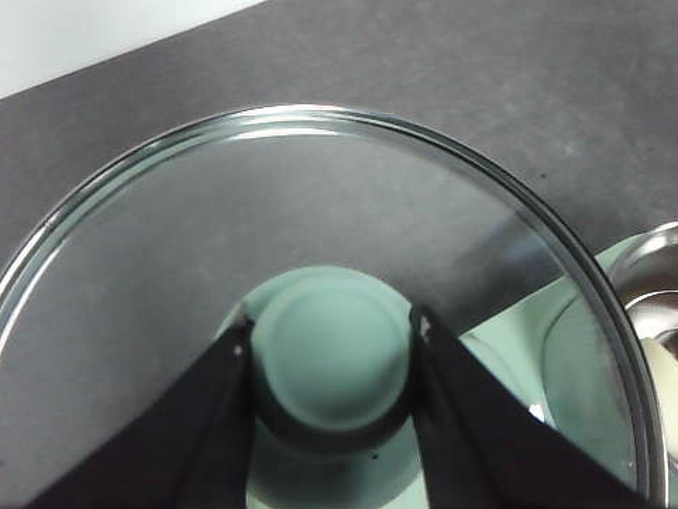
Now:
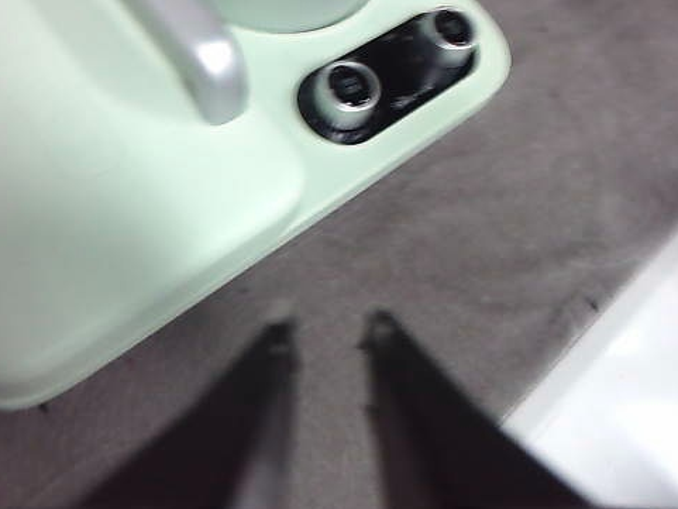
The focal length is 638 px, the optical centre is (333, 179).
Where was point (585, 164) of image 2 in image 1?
out of view
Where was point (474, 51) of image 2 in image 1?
out of view
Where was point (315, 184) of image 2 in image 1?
out of view
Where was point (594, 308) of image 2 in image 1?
out of view
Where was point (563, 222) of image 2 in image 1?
out of view
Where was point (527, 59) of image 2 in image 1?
out of view
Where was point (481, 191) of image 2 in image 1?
out of view
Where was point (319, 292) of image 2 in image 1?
out of view
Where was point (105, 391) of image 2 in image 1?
out of view
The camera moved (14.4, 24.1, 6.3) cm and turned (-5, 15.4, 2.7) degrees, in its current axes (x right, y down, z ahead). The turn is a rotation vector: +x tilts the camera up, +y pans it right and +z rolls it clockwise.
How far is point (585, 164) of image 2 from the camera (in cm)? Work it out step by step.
Same point in image 1: out of view, so can't triangulate
Estimated depth ≈ 45.8 cm
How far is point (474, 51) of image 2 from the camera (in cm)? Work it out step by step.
Same point in image 1: out of view, so can't triangulate
Estimated depth ≈ 38.8 cm
